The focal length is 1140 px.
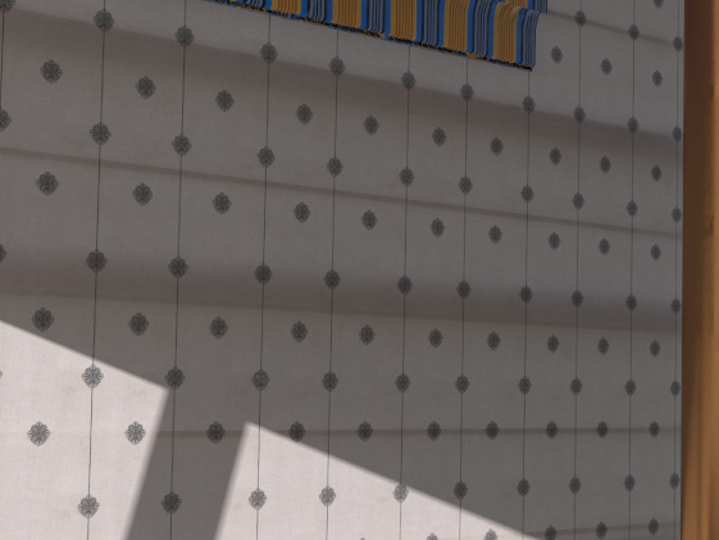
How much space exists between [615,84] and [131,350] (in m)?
2.77

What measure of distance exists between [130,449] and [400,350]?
1.23 m

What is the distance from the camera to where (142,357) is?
441 cm

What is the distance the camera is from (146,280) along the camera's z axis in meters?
4.45

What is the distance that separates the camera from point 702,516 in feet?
11.9

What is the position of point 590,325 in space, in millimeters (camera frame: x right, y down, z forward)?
(1123, 266, 5461)

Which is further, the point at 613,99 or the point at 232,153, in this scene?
the point at 613,99

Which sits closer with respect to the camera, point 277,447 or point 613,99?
point 277,447

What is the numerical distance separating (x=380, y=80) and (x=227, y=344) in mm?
1342

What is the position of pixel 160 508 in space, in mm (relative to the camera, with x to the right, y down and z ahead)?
(-750, 907, 4392)

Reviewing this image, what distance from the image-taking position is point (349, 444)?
4.79 m

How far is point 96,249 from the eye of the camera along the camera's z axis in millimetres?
4368

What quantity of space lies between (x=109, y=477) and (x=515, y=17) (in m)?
2.72

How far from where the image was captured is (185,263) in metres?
4.52

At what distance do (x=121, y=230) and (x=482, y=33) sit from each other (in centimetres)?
189

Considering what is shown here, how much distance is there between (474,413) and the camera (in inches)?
201

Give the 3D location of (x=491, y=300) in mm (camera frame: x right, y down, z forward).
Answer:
(605, 140, 5193)

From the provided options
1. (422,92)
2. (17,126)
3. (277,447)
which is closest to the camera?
(17,126)

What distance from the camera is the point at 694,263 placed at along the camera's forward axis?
12.4 ft

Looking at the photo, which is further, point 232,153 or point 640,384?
point 640,384

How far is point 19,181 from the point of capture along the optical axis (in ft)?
14.0

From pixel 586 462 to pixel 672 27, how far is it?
2.32 m

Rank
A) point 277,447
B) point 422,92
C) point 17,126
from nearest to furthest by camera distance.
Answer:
1. point 17,126
2. point 277,447
3. point 422,92
